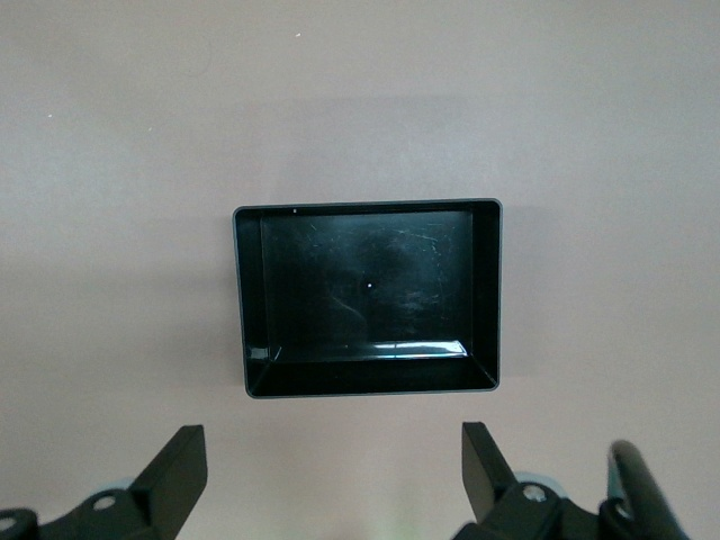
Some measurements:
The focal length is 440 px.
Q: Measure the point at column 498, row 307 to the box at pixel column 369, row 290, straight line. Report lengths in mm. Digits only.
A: 183
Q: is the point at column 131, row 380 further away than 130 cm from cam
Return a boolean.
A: false
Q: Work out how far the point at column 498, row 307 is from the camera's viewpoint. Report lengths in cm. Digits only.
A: 54.2
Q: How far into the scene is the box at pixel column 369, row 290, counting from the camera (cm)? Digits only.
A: 62.9
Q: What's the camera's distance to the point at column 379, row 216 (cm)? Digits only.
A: 61.2
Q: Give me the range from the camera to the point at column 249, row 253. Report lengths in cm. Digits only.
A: 56.6
